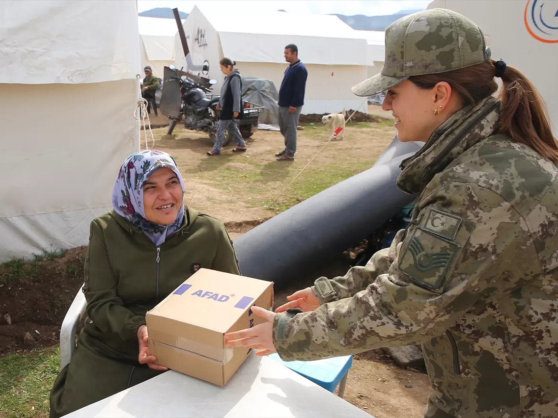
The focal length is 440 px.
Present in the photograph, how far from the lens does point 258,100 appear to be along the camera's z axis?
1408cm

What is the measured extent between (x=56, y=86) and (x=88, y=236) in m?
1.44

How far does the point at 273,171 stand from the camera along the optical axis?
8.29 m

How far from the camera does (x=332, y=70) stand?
53.2ft

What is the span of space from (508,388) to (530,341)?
159 mm

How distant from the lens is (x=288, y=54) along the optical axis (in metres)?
8.15

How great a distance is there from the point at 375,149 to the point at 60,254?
28.0ft

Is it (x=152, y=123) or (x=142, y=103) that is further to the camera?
(x=152, y=123)

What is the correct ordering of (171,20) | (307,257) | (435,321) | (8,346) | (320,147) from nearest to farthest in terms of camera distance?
(435,321) → (8,346) → (307,257) → (320,147) → (171,20)

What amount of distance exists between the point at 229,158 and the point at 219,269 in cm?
747

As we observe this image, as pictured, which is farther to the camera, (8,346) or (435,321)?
(8,346)

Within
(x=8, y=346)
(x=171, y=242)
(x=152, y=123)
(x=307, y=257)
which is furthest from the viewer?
(x=152, y=123)

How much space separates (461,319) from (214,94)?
1087 cm

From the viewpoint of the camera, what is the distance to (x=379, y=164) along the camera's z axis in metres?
5.61

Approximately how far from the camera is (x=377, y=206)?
14.4ft

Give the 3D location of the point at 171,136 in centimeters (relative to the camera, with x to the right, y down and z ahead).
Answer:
(-290, -195, 1174)

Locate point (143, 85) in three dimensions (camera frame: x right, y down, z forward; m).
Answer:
(-4.49, -4.12, 14.47)

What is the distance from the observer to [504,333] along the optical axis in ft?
4.01

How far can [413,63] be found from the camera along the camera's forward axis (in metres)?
1.26

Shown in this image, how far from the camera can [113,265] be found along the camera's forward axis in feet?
6.29

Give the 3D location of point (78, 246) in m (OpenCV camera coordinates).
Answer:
(-1.96, 0.37, 4.26)

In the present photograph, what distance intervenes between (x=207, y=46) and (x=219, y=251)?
13.8 metres

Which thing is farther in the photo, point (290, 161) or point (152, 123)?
point (152, 123)
